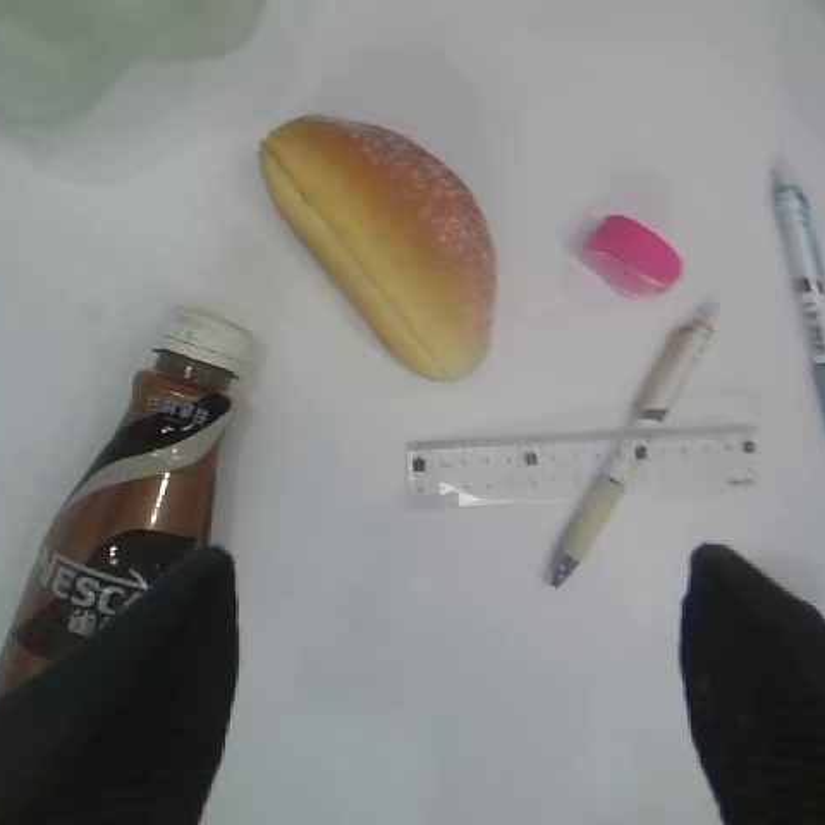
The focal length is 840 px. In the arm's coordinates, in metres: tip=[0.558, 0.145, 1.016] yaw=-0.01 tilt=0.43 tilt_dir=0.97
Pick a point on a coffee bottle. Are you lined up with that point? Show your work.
Coffee bottle: pixel (138, 514)
Spot straight below the gripper: (310, 453)
Error right in the picture ≈ -0.063 m
Error up in the picture ≈ -0.016 m
Picture right, in the arm's axes = (cos(yaw), sin(yaw)) = (cos(-0.01), sin(-0.01)) = (1.000, -0.010)
Picture up, in the arm's axes = (-sin(yaw), cos(yaw)) = (0.010, 1.000)
Move = error right × picture right + error up × picture up = -0.063 × (1.000, -0.010) + (-0.016) × (0.010, 1.000) = (-0.063, -0.015) m
Goal = tip + move = (0.558, 0.145) + (-0.063, -0.015) = (0.495, 0.130) m
Length of the move = √((-0.063)² + (-0.015)²) = 0.065 m
Lined up (within 0.02 m)? 0.065 ≥ 0.02, so no
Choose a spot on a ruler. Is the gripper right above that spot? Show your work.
Ruler: pixel (657, 459)
Spot straight below the gripper: (310, 453)
Error right in the picture ≈ 0.157 m
Error up in the picture ≈ -0.004 m
Picture right, in the arm's axes = (cos(yaw), sin(yaw)) = (cos(-0.01), sin(-0.01)) = (1.000, -0.010)
Picture up, in the arm's axes = (-sin(yaw), cos(yaw)) = (0.010, 1.000)
Move = error right × picture right + error up × picture up = 0.157 × (1.000, -0.010) + (-0.004) × (0.010, 1.000) = (0.157, -0.006) m
Goal = tip + move = (0.558, 0.145) + (0.157, -0.006) = (0.715, 0.139) m
Length of the move = √(0.157² + (-0.006)²) = 0.157 m
Lined up (within 0.02 m)? 0.157 ≥ 0.02, so no
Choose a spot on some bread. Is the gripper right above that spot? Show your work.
Bread: pixel (382, 213)
Spot straight below the gripper: (310, 453)
Error right in the picture ≈ 0.019 m
Error up in the picture ≈ 0.091 m
Picture right, in the arm's axes = (cos(yaw), sin(yaw)) = (cos(-0.01), sin(-0.01)) = (1.000, -0.010)
Picture up, in the arm's axes = (-sin(yaw), cos(yaw)) = (0.010, 1.000)
Move = error right × picture right + error up × picture up = 0.019 × (1.000, -0.010) + 0.091 × (0.010, 1.000) = (0.020, 0.091) m
Goal = tip + move = (0.558, 0.145) + (0.020, 0.091) = (0.578, 0.236) m
Length of the move = √(0.020² + 0.091²) = 0.093 m
Lined up (within 0.02 m)? 0.093 ≥ 0.02, so no
